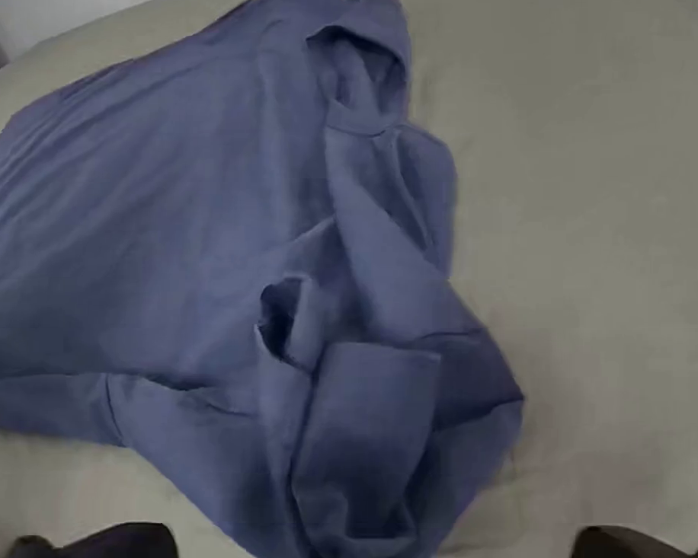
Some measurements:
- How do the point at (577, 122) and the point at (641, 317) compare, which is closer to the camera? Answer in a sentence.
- Comparing the point at (577, 122) with the point at (641, 317), the nearer to the camera is the point at (641, 317).
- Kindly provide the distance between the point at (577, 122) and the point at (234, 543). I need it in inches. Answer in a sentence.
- Going straight from the point at (577, 122) to the point at (234, 543) covers 12.7 inches.
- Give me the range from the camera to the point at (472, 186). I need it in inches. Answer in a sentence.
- The point at (472, 186) sits 9.5 inches from the camera.
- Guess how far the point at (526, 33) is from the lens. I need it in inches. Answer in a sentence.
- Measured from the camera, the point at (526, 33) is 14.4 inches away.
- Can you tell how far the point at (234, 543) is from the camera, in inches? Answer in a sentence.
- In this image, the depth of the point at (234, 543) is roughly 5.9 inches.
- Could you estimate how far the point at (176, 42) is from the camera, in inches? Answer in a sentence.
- Along the camera's viewing axis, the point at (176, 42) is 19.2 inches out.
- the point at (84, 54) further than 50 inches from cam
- no
